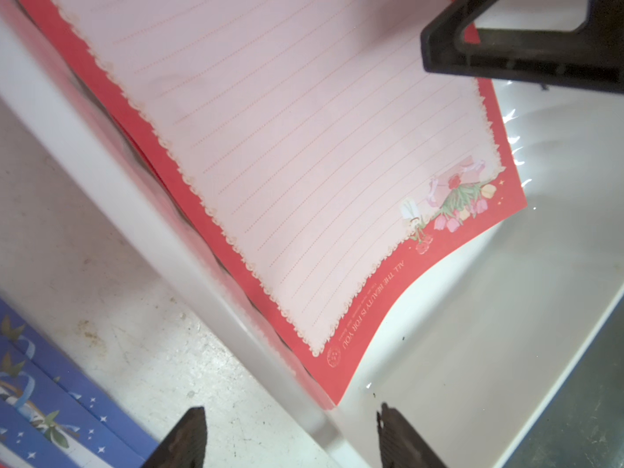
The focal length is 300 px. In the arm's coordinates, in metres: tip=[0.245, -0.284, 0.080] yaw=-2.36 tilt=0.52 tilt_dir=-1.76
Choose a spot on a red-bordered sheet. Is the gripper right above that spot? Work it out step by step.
Red-bordered sheet: at (334, 163)
Going straight down, the gripper lands at: (290, 425)
Gap right in the image ≈ 0.053 m
Gap up in the image ≈ 0.085 m
Image right, in the arm's axes = (cos(yaw), sin(yaw)) = (cos(-2.36), sin(-2.36)) = (-0.710, -0.704)
Image up, in the arm's axes = (-sin(yaw), cos(yaw)) = (0.704, -0.710)
Move = gap right * image right + gap up * image up = 0.053 * (-0.710, -0.704) + 0.085 * (0.704, -0.710) = (0.022, -0.098) m
Target = tip + move = (0.245, -0.284) + (0.022, -0.098) = (0.267, -0.382) m
Distance to move = sqrt(0.022^2 + (-0.098)^2) = 0.100 m
Lined up (within 0.02 m)? 0.100 >= 0.02, so no
